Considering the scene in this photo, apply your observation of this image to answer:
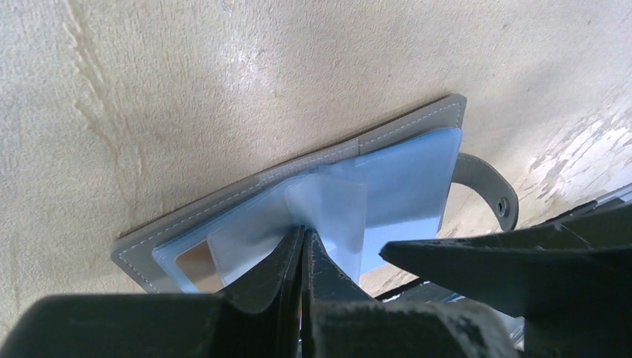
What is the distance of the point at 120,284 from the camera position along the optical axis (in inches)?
4.98

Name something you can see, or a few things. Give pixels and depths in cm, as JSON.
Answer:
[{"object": "gold-brown card", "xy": [195, 265], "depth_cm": 13.5}]

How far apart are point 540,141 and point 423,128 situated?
0.433ft

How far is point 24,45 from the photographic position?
72mm

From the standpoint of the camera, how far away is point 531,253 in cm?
11.8

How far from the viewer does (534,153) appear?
9.25 inches

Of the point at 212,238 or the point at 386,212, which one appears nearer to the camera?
the point at 212,238

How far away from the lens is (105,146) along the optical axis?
0.304ft

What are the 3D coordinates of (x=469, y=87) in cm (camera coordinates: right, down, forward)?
(7.2, -4.6, 15.4)

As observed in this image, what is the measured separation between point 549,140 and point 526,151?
0.98 inches

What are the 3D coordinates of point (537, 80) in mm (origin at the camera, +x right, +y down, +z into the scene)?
(122, -57, 178)

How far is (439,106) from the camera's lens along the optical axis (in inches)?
5.83

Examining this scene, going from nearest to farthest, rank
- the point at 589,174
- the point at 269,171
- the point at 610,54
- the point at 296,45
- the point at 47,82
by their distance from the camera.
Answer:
the point at 47,82 → the point at 296,45 → the point at 269,171 → the point at 610,54 → the point at 589,174

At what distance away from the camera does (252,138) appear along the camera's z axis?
0.11m

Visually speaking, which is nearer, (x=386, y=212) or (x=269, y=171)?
(x=269, y=171)

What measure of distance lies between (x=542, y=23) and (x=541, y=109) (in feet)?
0.22

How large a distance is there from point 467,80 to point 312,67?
84mm

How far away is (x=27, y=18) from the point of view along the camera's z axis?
2.74 inches
